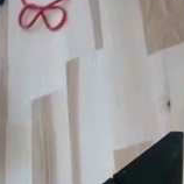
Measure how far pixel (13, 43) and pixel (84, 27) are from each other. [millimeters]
95 millimetres
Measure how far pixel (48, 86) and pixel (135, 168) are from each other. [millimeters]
317 millimetres
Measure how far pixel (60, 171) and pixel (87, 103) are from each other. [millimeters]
64 millimetres
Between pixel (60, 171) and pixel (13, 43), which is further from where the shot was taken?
pixel (13, 43)
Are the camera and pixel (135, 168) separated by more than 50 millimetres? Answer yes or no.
yes
